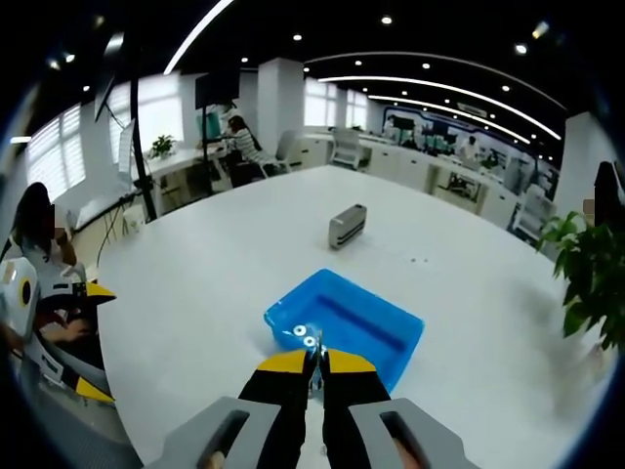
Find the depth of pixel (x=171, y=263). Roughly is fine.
37 cm
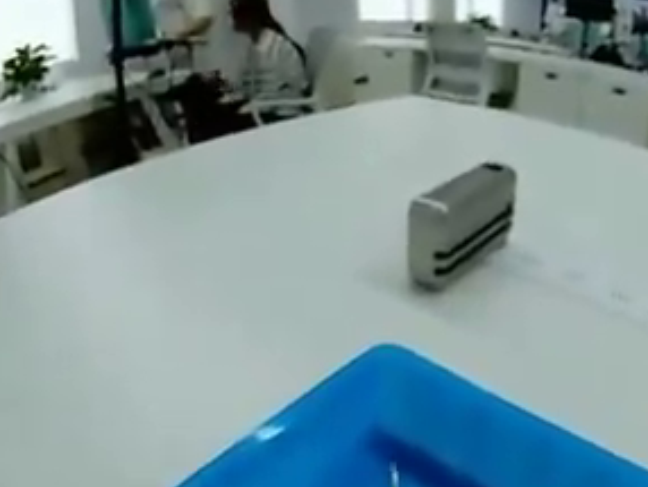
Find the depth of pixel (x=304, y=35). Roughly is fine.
393 cm
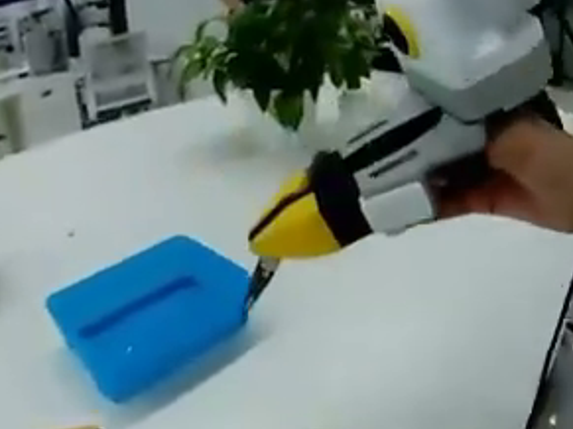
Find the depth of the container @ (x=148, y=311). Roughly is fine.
40 cm
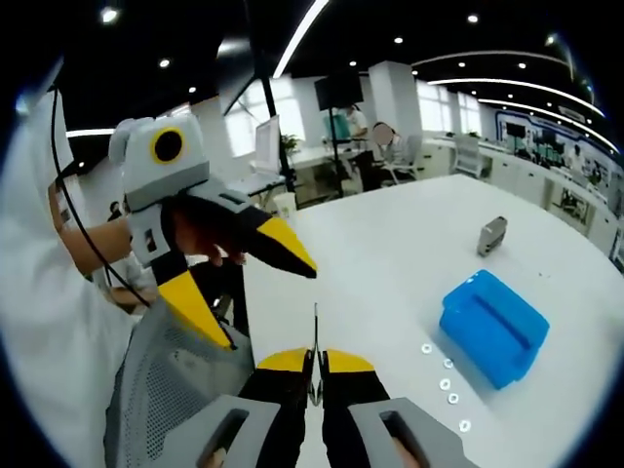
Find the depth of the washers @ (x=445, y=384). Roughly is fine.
18 cm
